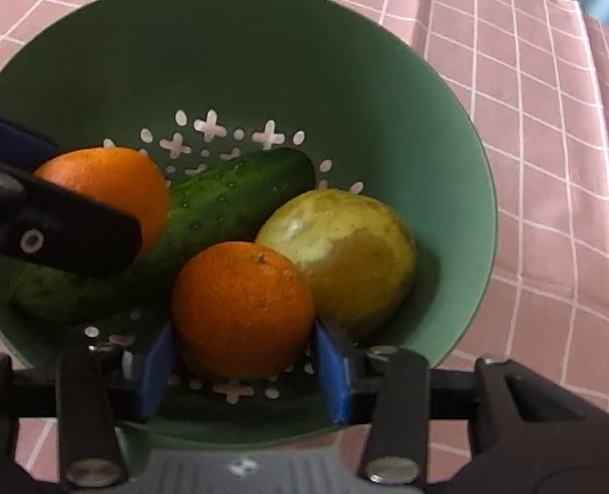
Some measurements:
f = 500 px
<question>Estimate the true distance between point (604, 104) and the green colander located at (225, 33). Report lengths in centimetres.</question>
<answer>It comes to 31.8cm.</answer>
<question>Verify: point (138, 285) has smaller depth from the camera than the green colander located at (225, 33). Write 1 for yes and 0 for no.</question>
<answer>1</answer>
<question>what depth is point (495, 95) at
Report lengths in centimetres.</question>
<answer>Roughly 32.8cm.</answer>
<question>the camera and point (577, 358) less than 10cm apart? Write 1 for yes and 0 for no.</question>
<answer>0</answer>
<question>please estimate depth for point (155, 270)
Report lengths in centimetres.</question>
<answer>17.2cm.</answer>
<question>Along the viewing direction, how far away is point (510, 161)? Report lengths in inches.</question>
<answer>Roughly 11.9in from the viewpoint.</answer>
